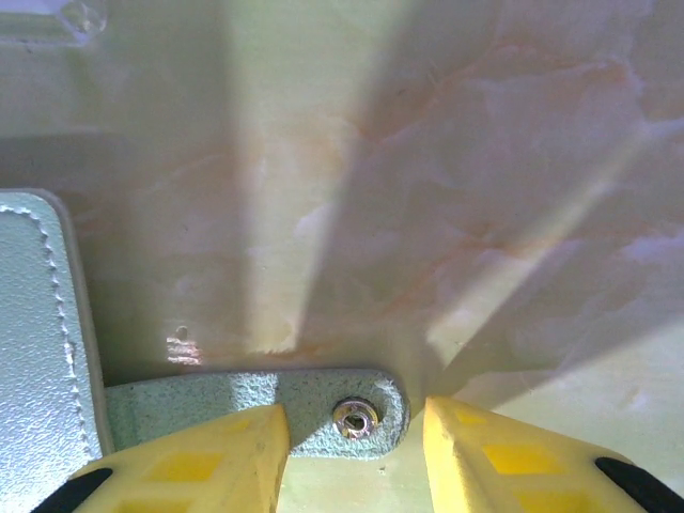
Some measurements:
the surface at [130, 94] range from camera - 75 millimetres
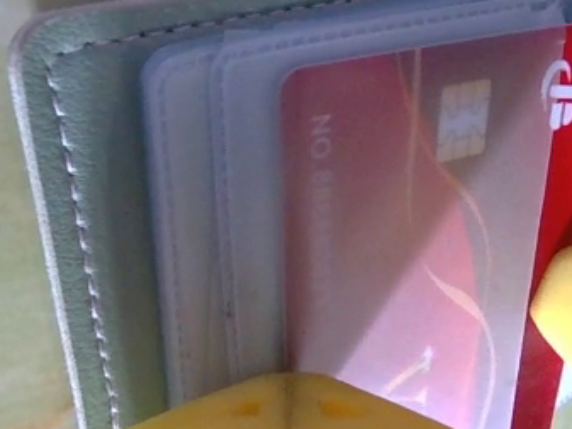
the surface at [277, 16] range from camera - 74 millimetres
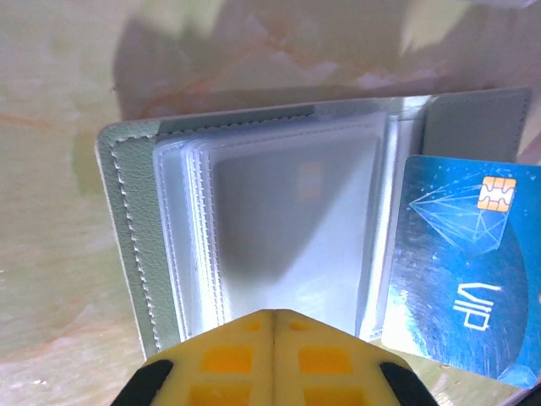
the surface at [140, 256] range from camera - 81 millimetres
